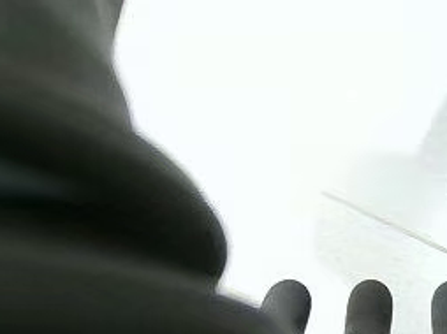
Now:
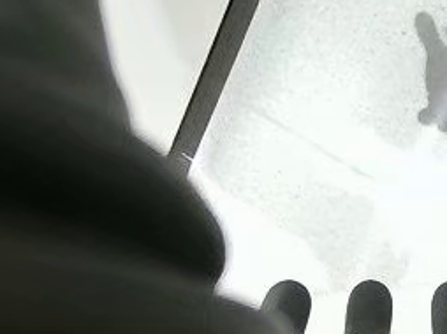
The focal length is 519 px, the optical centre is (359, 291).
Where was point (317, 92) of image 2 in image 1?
[182, 66]
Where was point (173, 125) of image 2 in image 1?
hidden
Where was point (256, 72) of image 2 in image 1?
[126, 55]
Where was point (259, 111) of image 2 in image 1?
[132, 92]
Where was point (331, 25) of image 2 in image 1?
[189, 0]
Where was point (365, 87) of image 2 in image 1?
[225, 55]
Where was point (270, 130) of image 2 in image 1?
[143, 109]
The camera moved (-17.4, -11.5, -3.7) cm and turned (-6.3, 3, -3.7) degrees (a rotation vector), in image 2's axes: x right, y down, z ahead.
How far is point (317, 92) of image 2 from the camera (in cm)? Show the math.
Match in image 1: (182, 66)
Lens distortion: small
Without the rotation = (182, 66) rotated by (6.3, -3, 3.7) degrees = (158, -24)
Shift in x = 158 − 317 = -159 px
Pixels from centre = 158 − 359 = -201 px
Depth = (focal length × move right − pixels from centre × move ahead) / shift = (519 × (-17.4) − (-201) × (-3.7)) / (-159) = (-9030.6 − 743.7) / (-159) = -9774.3 / (-159) = 61.5 cm
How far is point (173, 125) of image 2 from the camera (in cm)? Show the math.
Match in image 1: hidden, so can't triangulate
Depth ≈ 55.6 cm
